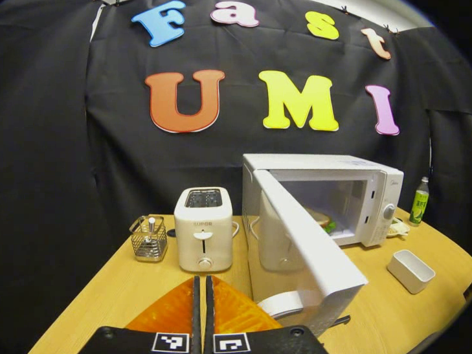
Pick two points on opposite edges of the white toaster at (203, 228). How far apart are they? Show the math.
Real size ≈ 10.8 cm
Opposite edges: (175, 230), (231, 228)
Apparent size = √((231 - 175)² + (230 - 228)²) = 56 px
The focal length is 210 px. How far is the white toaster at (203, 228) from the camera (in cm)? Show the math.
Depth = focal length × real size / apparent size = 210 × 10.8 / 56 = 40.5 cm
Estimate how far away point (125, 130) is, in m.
0.713
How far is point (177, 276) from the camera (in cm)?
40.2
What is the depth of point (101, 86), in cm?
64.9
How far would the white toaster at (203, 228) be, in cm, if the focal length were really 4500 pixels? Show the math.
Depth = focal length × real size / apparent size = 4500 × 10.8 / 56 = 867.9 cm
